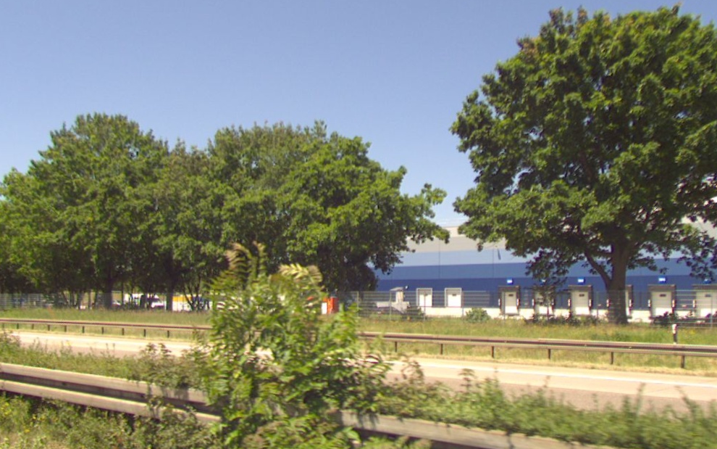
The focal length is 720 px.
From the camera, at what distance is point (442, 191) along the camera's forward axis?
167 feet

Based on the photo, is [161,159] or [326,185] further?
[161,159]

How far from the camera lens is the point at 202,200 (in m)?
54.1

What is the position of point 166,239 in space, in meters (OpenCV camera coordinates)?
(-14.43, 1.11, 53.66)

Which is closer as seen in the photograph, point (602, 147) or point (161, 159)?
point (602, 147)

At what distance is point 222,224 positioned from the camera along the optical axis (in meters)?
52.8

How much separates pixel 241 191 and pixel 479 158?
71.7 feet

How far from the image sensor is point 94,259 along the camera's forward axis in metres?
60.4

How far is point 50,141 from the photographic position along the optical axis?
69053 mm

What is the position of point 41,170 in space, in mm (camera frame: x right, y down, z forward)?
(-30789, -5042, 69137)

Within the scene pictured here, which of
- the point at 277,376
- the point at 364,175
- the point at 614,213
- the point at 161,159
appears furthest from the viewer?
the point at 161,159

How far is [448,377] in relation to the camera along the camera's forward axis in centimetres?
1643

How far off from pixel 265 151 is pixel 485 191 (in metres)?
18.6

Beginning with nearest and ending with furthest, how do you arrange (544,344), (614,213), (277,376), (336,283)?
(277,376), (544,344), (614,213), (336,283)

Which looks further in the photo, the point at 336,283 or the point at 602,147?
the point at 336,283

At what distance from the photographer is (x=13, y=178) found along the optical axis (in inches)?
2882

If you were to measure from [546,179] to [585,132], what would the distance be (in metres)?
4.13

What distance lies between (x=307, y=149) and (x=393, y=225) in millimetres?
8341

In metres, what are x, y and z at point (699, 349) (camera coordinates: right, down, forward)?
(9.45, 3.40, 20.38)

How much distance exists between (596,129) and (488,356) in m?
18.0

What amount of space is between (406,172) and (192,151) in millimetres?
20029

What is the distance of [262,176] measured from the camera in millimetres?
53962

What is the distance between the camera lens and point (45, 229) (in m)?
69.8
